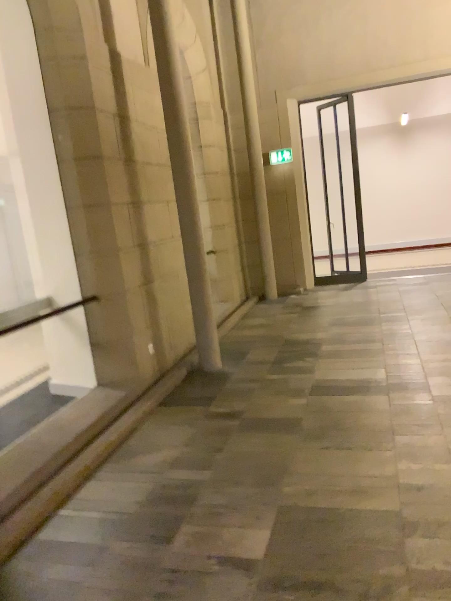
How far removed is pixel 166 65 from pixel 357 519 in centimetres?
391

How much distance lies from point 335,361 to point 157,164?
2.54m

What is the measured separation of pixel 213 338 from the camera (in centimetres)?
498

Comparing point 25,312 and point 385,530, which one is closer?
point 385,530

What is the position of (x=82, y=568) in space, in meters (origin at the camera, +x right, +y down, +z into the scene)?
(-0.65, 1.25, 2.29)

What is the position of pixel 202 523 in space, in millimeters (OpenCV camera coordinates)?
(-112, 1146, 2514)

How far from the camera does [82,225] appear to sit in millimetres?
4234

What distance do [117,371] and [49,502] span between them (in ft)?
5.86

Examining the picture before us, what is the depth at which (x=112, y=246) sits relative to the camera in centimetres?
435

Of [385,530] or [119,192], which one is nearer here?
[385,530]

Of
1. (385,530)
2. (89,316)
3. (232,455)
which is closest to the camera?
(385,530)

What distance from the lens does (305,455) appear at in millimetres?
3057

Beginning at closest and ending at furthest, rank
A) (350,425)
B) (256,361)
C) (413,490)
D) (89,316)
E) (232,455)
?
(413,490), (232,455), (350,425), (89,316), (256,361)

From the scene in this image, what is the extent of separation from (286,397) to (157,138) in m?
2.70

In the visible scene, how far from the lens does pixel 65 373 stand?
4703 mm

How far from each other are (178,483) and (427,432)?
5.14 ft

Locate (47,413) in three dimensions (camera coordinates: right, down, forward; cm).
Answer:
(-146, 98, 415)

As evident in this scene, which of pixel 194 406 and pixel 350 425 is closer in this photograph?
pixel 350 425

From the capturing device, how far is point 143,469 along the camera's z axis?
3117mm

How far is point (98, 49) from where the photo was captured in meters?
4.34

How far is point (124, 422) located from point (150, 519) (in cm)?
122

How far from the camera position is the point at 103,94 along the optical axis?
4.34 m

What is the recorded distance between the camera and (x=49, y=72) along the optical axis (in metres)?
4.03
